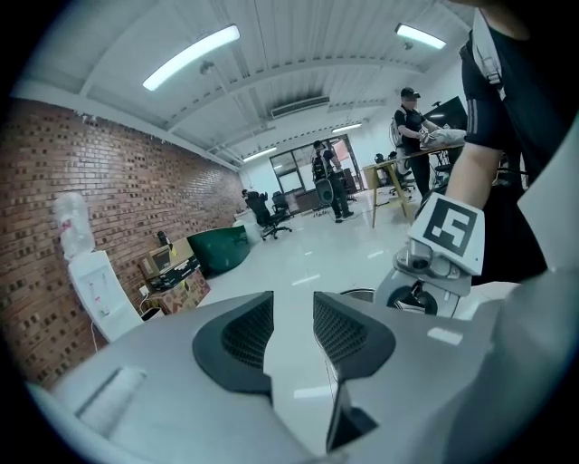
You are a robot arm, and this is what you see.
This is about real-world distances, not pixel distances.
- Any idea how far pixel (200, 271) is from pixel (402, 215)? Roughly is fine. Reply in plain English.
- The distance of pixel (200, 271) from pixel (402, 215) is about 2.7 meters.
- Estimate the real-world distance between pixel (196, 282) and pixel (302, 283). Roughly is fine. Reply in plain English.
- From pixel (196, 282) to pixel (302, 283) it is 1.2 meters.
- Tell me whether pixel (302, 283) is closer to the camera than pixel (402, 215). Answer yes or no.
- Yes
- What distance separates pixel (235, 239) from pixel (193, 187)? Roughly is fine. Reply in plain English.
- distance from pixel (235, 239) to pixel (193, 187) is roughly 1.4 meters
- Which one is more distant from the lens: pixel (196, 282) or pixel (235, 239)? Reply in plain English.
- Checking pixel (196, 282) against pixel (235, 239), the farther from the camera turns out to be pixel (235, 239).
